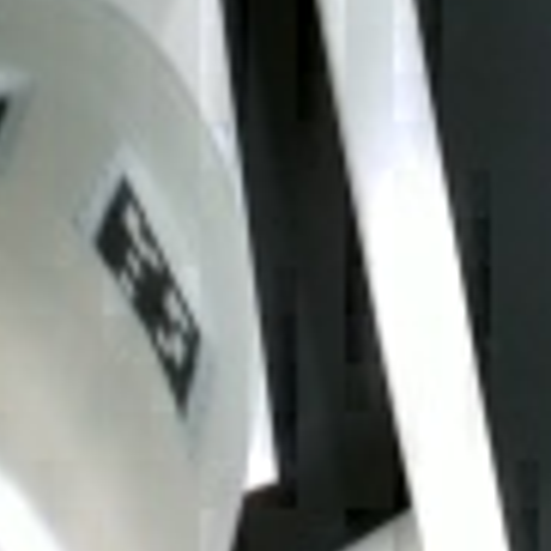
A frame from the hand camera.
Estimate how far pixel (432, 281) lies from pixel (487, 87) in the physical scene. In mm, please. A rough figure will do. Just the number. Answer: 43
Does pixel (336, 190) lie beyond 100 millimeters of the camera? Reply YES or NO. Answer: YES
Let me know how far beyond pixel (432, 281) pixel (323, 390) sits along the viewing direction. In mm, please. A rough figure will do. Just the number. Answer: 35
